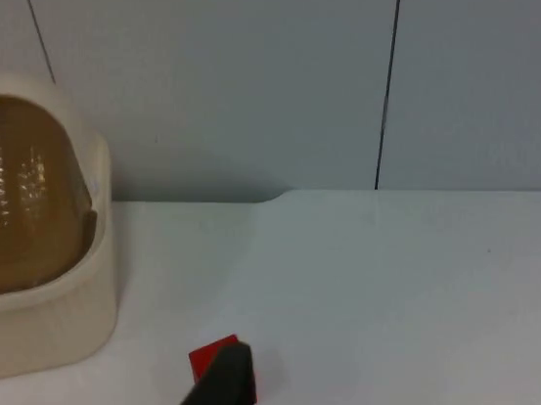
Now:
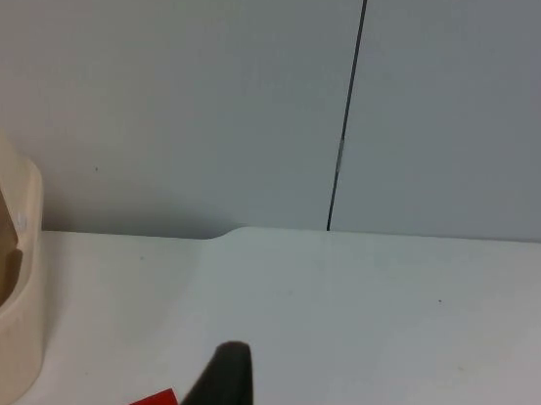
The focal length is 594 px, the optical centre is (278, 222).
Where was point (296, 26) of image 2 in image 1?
out of view
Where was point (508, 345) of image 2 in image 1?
out of view
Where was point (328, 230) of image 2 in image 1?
[376, 188]
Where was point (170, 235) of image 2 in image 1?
[225, 201]
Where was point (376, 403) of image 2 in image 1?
[430, 346]
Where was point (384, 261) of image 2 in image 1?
[434, 216]
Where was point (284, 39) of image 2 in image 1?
[327, 0]
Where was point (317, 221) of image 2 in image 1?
[365, 180]
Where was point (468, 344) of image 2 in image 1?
[520, 290]
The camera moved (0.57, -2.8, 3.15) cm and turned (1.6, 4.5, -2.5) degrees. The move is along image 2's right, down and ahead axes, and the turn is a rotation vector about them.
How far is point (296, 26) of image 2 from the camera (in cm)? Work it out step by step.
Match in image 1: out of view, so can't triangulate
Depth: about 57.6 cm
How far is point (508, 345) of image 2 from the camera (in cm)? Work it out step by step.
Match in image 1: out of view, so can't triangulate
Depth: about 66.2 cm
